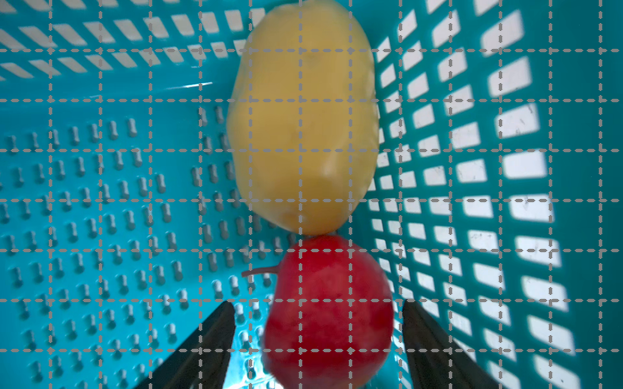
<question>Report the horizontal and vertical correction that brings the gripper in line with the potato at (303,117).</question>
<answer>0.5 cm to the left, then 7.3 cm up</answer>
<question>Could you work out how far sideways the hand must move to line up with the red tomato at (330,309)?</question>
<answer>0.5 cm to the right</answer>
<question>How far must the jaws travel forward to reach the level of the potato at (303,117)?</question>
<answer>2.0 cm</answer>
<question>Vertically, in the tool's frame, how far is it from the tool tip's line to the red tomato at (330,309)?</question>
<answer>1.6 cm up</answer>
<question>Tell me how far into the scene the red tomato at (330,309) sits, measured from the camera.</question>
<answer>7.9 cm</answer>
